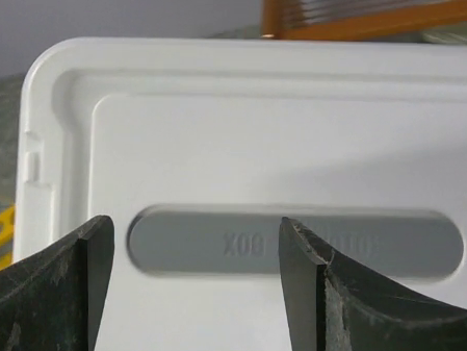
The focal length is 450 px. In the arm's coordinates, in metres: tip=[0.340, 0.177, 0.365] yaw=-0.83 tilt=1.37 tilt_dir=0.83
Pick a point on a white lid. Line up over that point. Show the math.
White lid: at (236, 127)
Spot straight below the gripper: (359, 346)
Error right in the image ≈ -0.007 m
Error up in the image ≈ 0.077 m
Image right, in the arm's axes = (cos(yaw), sin(yaw)) = (cos(-0.83), sin(-0.83)) = (0.675, -0.738)
Image up, in the arm's axes = (-sin(yaw), cos(yaw)) = (0.738, 0.675)
Move = error right · image right + error up · image up = -0.007 · (0.675, -0.738) + 0.077 · (0.738, 0.675) = (0.052, 0.057) m
Goal = tip + move = (0.340, 0.177) + (0.052, 0.057) = (0.392, 0.234) m
Length of the move = √(0.052² + 0.057²) = 0.077 m
Already lined up (within 0.02 m)? 0.077 ≥ 0.02, so no
